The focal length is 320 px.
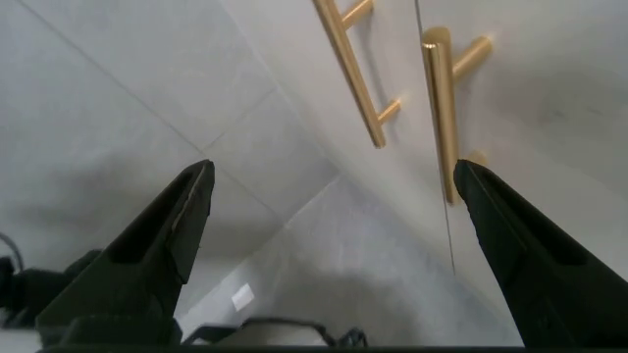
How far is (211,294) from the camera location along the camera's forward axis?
3.135 feet

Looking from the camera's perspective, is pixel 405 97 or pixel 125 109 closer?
pixel 405 97

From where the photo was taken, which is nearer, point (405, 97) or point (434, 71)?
point (434, 71)

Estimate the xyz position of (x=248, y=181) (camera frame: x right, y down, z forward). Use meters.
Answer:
(-0.156, 0.015, 0.787)

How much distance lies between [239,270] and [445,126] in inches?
33.94

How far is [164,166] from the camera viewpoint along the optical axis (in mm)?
644

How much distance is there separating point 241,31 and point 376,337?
695 millimetres

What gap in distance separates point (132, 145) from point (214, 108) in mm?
163

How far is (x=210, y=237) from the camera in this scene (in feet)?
2.713

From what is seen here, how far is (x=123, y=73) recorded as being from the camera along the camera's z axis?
0.510m

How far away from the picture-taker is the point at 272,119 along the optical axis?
2.349ft

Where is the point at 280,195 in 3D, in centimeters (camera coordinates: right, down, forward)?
(-8.7, 5.3, 87.1)

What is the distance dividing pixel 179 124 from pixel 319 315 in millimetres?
552

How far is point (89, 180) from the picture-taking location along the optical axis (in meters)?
0.585

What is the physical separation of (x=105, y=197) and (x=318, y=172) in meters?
0.505

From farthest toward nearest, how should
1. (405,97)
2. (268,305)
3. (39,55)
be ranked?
(268,305) → (39,55) → (405,97)

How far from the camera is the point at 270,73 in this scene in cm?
64.2

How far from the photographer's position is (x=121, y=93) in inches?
20.75

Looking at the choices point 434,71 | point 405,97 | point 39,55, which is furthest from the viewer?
point 39,55

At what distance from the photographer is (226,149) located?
0.700 m

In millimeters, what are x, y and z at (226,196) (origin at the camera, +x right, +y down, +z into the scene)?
(-208, 50, 774)

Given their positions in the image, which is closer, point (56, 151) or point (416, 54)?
point (416, 54)

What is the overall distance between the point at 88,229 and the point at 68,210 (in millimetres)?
64
